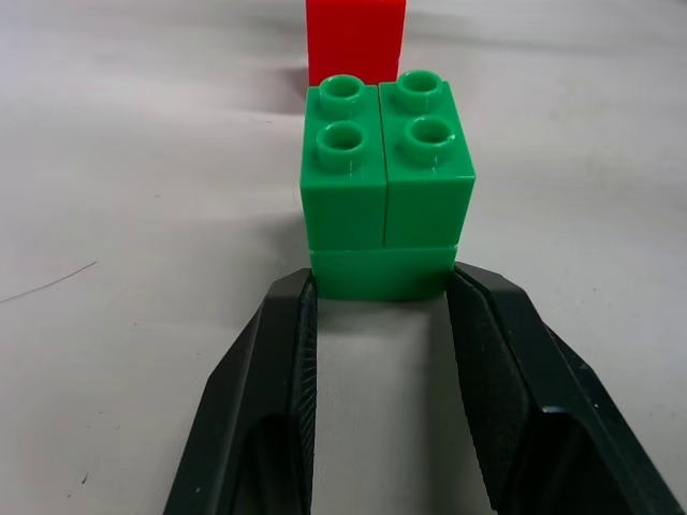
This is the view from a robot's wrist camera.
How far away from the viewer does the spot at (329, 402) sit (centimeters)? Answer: 8.9 cm.
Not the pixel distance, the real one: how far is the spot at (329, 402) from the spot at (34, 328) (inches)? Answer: 2.9 in.
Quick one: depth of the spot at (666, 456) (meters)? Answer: 0.081 m.
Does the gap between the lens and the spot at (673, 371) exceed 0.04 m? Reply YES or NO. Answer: YES.
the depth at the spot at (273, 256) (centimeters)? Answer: 10.9 cm.
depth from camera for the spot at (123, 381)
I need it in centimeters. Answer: 9.4 cm.
